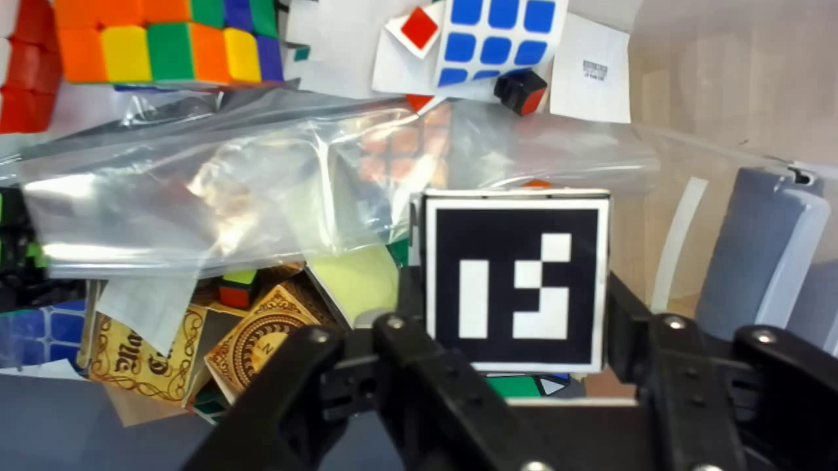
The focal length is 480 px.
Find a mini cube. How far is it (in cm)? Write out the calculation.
Position in the image: (239, 286)
Edges: (219, 291), (259, 289)
Size in pixels = √((259 − 219)² + (291 − 289)²) = 40 px
Actual size ≈ 2.1 cm
Distance = focal length × actual size / size in pixels = 480 × 2.1 / 40 = 25.2 cm
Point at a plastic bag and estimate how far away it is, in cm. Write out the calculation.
Position in the image: (277, 182)
Edges: (33, 219), (585, 123)
Size in pixels = √((585 − 33)² + (219 − 123)²) = 560 px
Actual size ≈ 28.2 cm
Distance = focal length × actual size / size in pixels = 480 × 28.2 / 560 = 24.2 cm
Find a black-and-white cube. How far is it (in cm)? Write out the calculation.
Position in the image: (513, 243)
Edges: (424, 280), (605, 280)
Size in pixels = 605 − 424 = 181 px
Actual size ≈ 5.5 cm
Distance = focal length × actual size / size in pixels = 480 × 5.5 / 181 = 14.6 cm
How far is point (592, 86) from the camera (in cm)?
29.1
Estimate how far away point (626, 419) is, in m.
0.092
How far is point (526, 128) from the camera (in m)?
0.279
